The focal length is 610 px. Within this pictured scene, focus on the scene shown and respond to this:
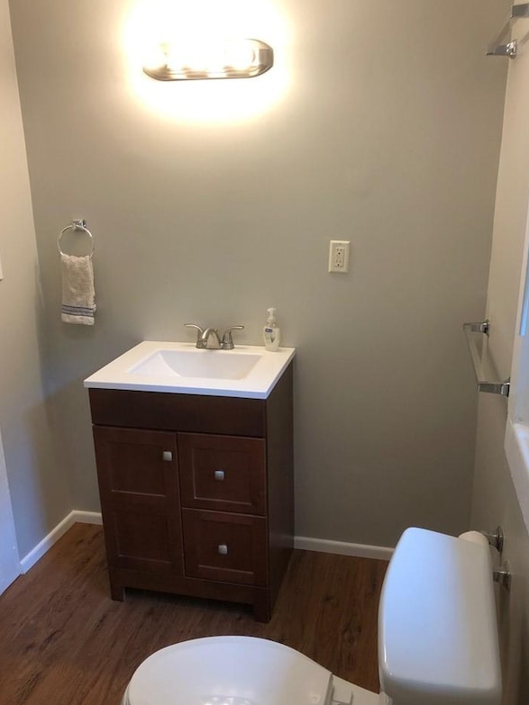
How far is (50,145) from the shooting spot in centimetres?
224

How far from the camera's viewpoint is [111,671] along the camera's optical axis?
6.21ft

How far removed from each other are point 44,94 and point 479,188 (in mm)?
1553

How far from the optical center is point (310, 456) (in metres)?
2.35

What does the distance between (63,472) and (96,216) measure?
3.65ft

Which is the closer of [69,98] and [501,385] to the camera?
[501,385]

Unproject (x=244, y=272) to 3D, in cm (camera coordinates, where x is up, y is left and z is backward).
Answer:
(29, 7, -220)

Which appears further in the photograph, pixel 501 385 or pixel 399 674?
pixel 501 385

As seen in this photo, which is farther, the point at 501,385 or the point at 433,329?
the point at 433,329

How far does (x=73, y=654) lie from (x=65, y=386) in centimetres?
102

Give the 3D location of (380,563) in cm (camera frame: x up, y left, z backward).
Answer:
(-84, -46, -239)

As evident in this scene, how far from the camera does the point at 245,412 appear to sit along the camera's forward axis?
6.14 ft

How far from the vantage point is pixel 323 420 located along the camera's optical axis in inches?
90.5

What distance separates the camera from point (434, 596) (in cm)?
113

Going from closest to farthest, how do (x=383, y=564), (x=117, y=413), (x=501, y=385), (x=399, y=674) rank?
1. (x=399, y=674)
2. (x=501, y=385)
3. (x=117, y=413)
4. (x=383, y=564)

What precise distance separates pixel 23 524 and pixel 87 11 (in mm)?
1880

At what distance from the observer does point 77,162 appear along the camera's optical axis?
2.24 meters

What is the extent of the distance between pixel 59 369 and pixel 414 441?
1.44 metres

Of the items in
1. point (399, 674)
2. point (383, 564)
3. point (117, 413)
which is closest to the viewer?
point (399, 674)

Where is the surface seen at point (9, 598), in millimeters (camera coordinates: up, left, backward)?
(-902, 934, -2225)

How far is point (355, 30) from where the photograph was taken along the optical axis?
1913mm

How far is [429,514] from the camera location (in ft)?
7.54

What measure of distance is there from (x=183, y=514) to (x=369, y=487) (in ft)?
2.42
